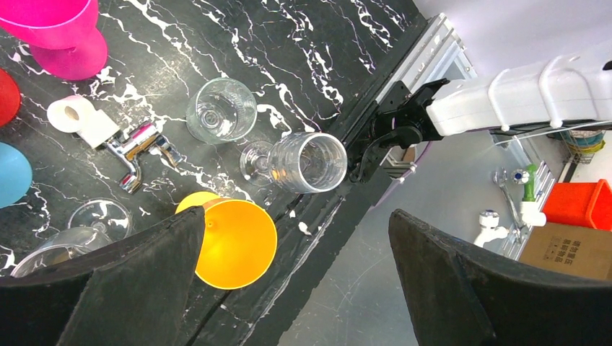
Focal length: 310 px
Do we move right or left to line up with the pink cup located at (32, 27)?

left

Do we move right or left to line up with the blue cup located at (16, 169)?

left

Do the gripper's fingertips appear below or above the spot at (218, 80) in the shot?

below

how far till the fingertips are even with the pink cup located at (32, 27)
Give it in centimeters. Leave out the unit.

13.6

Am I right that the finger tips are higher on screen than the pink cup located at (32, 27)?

no

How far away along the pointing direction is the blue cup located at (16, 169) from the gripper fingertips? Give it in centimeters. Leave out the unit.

14.0

